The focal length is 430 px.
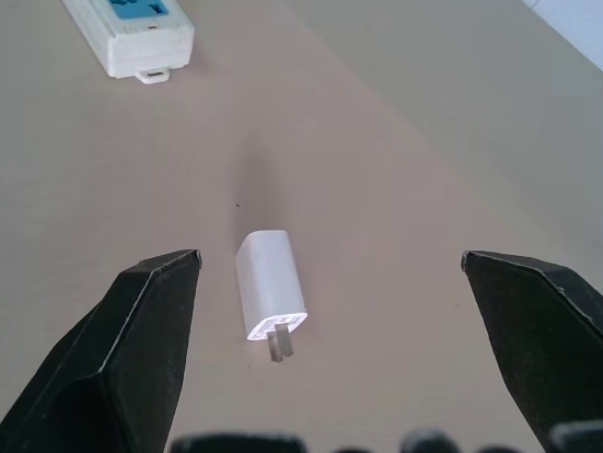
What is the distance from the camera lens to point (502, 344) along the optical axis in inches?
3.40

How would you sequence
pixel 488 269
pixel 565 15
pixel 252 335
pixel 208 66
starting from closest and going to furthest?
pixel 488 269 < pixel 252 335 < pixel 208 66 < pixel 565 15

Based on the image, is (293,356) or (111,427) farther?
(293,356)

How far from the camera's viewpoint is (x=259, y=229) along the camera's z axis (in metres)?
0.259

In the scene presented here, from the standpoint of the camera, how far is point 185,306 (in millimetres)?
92

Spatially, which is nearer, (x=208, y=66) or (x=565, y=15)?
(x=208, y=66)

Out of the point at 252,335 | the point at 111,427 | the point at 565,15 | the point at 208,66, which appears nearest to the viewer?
the point at 111,427

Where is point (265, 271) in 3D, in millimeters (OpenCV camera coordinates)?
(-19, 23, 224)

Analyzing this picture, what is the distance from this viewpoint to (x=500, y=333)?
0.286 feet

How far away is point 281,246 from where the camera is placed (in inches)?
9.24

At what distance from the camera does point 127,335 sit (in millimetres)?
63

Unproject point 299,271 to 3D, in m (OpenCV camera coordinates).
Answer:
(-0.001, 0.026, 0.253)

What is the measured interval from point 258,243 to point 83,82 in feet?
0.495

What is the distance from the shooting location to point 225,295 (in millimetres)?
230

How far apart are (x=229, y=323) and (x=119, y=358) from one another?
16.6cm

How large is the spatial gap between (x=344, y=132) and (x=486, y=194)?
0.137 meters

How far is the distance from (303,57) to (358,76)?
53 mm

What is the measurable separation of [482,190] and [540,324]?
1.049 ft

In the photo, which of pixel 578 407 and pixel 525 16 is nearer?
pixel 578 407

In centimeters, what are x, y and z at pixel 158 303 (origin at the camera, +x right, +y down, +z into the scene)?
(-2.5, 1.3, 7.4)

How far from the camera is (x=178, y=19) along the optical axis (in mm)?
269

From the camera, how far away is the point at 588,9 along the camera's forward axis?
50.7cm

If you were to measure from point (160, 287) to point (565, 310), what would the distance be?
0.220 feet
